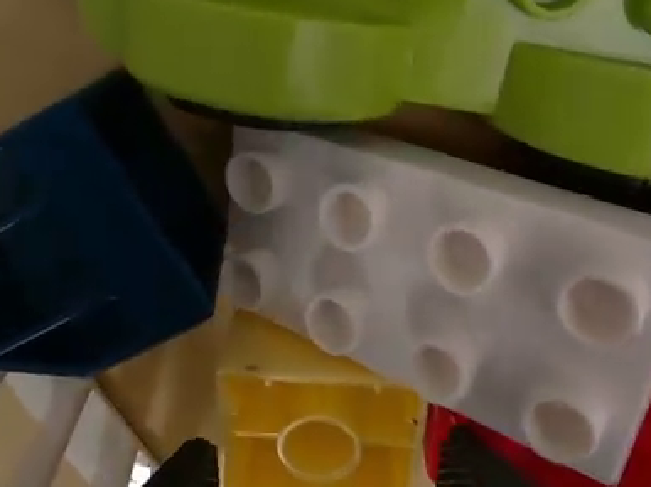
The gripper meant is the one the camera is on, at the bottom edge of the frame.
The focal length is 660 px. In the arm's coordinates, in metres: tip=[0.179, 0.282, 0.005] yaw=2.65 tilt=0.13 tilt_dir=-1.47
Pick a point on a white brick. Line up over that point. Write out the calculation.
White brick: at (447, 267)
Going straight down, the gripper lands at: (332, 444)
Offset right in the image ~ 0.014 m
Offset up in the image ~ 0.033 m
Image right, in the arm's axes = (cos(yaw), sin(yaw)) = (cos(2.65), sin(2.65)) = (-0.882, 0.472)
Image up, in the arm's axes = (-sin(yaw), cos(yaw)) = (-0.472, -0.882)
Move = offset right * image right + offset up * image up = 0.014 * (-0.882, 0.472) + 0.033 * (-0.472, -0.882) = (-0.028, -0.022) m
Target = tip + move = (0.179, 0.282) + (-0.028, -0.022) = (0.151, 0.260) m
Length of the move = sqrt((-0.028)**2 + (-0.022)**2) = 0.036 m
Lined up to begin with (within 0.02 m)? 0.036 >= 0.02, so no
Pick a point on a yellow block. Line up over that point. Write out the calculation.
Yellow block: at (317, 486)
Going straight down, the gripper lands at: (332, 444)
Offset right in the image ~ -0.002 m
Offset up in the image ~ -0.008 m
Image right, in the arm's axes = (cos(yaw), sin(yaw)) = (cos(2.65), sin(2.65)) = (-0.882, 0.472)
Image up, in the arm's axes = (-sin(yaw), cos(yaw)) = (-0.472, -0.882)
Move = offset right * image right + offset up * image up = -0.002 * (-0.882, 0.472) + (-0.008) * (-0.472, -0.882) = (0.006, 0.006) m
Target = tip + move = (0.179, 0.282) + (0.006, 0.006) = (0.185, 0.288) m
Length of the move = sqrt(0.006**2 + 0.006**2) = 0.008 m
Lined up to begin with (within 0.02 m)? 0.008 < 0.02, so yes
